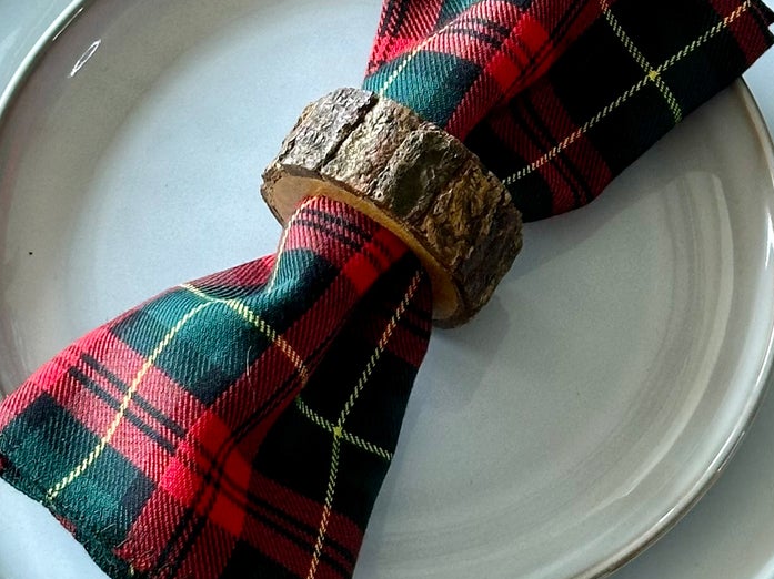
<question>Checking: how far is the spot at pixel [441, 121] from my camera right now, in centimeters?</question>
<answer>67.7 centimeters</answer>
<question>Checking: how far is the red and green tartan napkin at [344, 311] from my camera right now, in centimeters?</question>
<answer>65.9 centimeters</answer>
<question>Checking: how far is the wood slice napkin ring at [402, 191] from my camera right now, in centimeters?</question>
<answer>66.8 centimeters</answer>
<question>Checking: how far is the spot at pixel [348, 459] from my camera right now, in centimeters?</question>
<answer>66.4 centimeters</answer>
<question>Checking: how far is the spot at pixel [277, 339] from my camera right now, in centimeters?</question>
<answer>65.1 centimeters</answer>
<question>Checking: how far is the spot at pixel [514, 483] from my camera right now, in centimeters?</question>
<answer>68.8 centimeters</answer>
